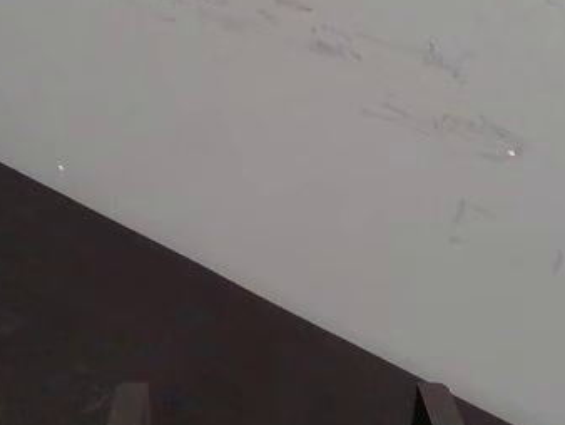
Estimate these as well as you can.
From the camera's viewpoint, the farther of the spot at <463, 86> and the spot at <59, 112> is the spot at <59, 112>.
The spot at <71, 236> sits 41.4 centimeters from the camera.
distance from the spot at <39, 360> to the spot at <473, 410> is roughly 26.5 centimeters
Checking the spot at <473, 410> against the spot at <243, 419>, the one with less depth is the spot at <243, 419>.
The depth of the spot at <22, 325> is 33.2 centimeters.
The spot at <39, 360> appears at a camera distance of 31.7 centimeters.
